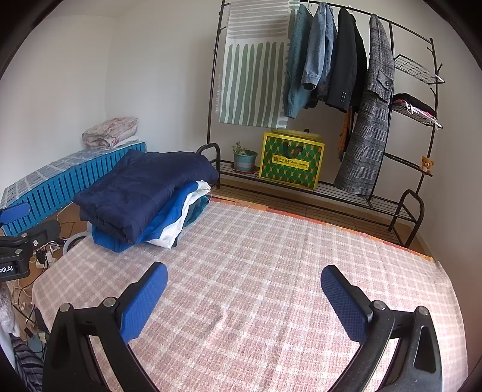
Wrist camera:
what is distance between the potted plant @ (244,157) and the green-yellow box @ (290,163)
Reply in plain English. In the real scene, the potted plant @ (244,157) and the green-yellow box @ (290,163) are separated by 29.0 centimeters, point to point.
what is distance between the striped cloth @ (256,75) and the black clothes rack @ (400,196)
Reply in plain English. In the real scene, the striped cloth @ (256,75) and the black clothes rack @ (400,196) are separated by 133.4 centimeters, point to point.
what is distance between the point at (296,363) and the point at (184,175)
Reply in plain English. In the real scene, the point at (296,363) and the point at (184,175) are separated by 44.1 centimeters, point to point.
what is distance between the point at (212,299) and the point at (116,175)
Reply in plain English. In the real scene, the point at (212,299) and the point at (116,175) are separated by 40.8 centimeters, point to point.
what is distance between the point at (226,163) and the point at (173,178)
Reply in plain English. In the real scene, the point at (226,163) and the point at (173,178) are separated by 96.0 centimeters, point to point.
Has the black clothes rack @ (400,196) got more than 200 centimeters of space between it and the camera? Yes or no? No
